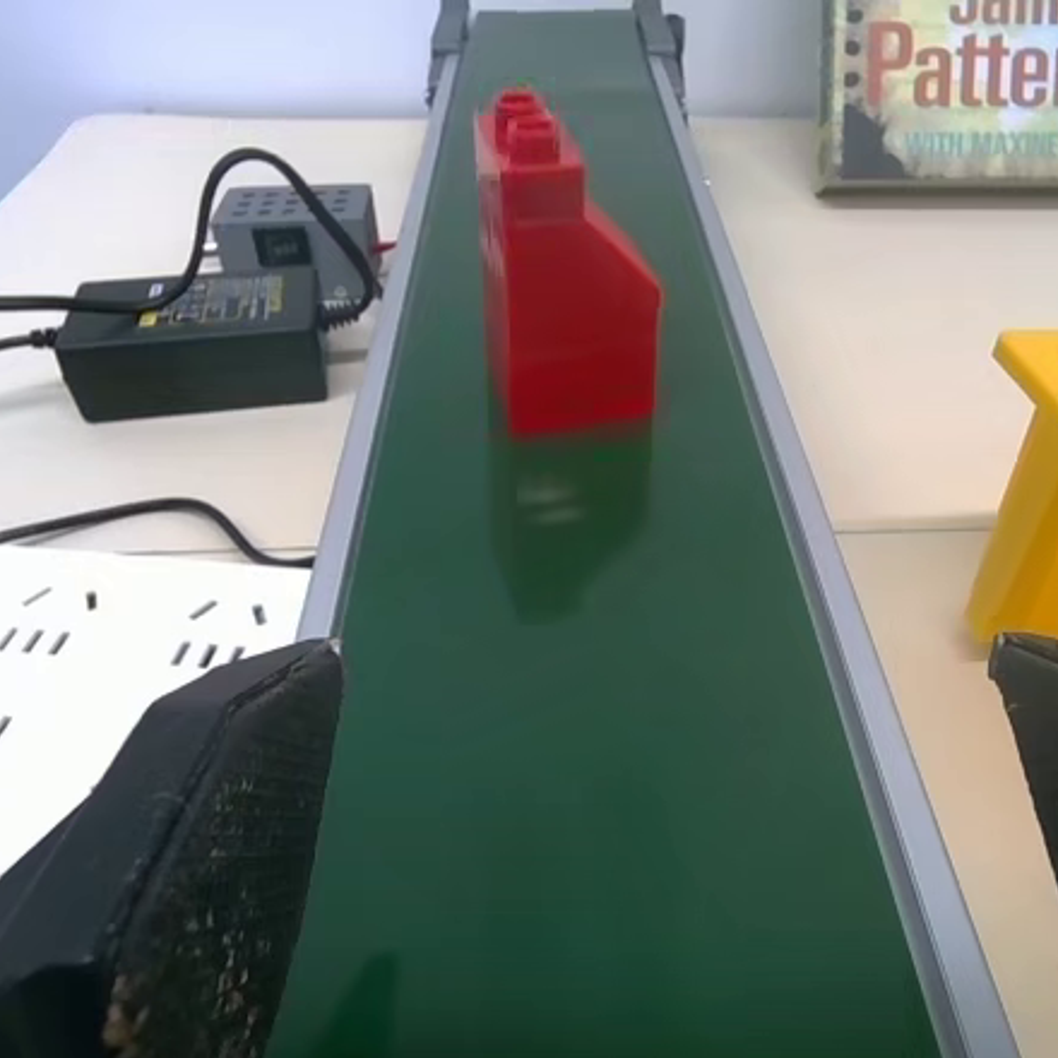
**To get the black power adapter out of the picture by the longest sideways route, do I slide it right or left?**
right

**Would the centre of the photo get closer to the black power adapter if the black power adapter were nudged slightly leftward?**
no

